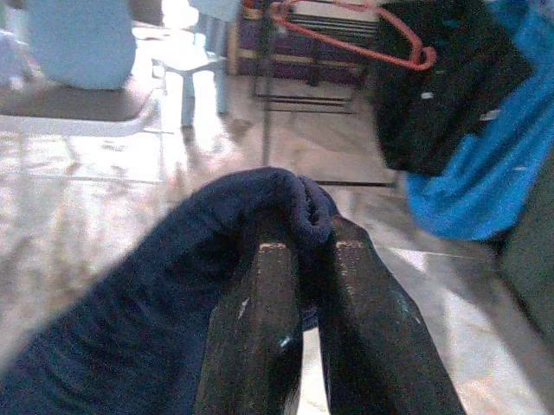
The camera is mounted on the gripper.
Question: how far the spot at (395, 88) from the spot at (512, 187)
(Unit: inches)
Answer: 16.1 inches

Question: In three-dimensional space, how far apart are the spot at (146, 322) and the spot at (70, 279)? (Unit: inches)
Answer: 39.9 inches

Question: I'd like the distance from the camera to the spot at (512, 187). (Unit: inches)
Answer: 36.0 inches

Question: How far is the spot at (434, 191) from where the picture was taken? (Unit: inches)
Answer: 39.5 inches

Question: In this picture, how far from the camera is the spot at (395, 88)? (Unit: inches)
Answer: 33.1 inches

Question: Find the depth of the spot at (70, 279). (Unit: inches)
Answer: 37.5 inches

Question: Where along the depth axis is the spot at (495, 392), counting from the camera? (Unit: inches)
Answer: 33.7 inches

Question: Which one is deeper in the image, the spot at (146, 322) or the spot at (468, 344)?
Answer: The spot at (468, 344)

